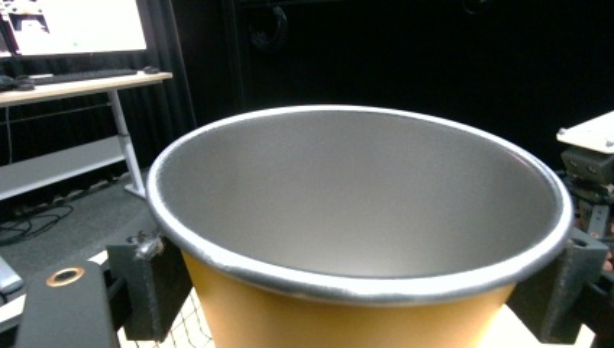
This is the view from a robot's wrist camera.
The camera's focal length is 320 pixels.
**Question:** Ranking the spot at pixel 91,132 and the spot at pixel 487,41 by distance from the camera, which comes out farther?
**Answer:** spot at pixel 91,132

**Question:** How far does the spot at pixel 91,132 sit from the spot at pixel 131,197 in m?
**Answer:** 0.46

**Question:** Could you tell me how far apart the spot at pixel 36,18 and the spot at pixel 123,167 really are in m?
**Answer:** 1.09

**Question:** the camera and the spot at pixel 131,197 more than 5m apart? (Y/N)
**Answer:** N

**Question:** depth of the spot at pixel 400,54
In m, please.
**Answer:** 1.19

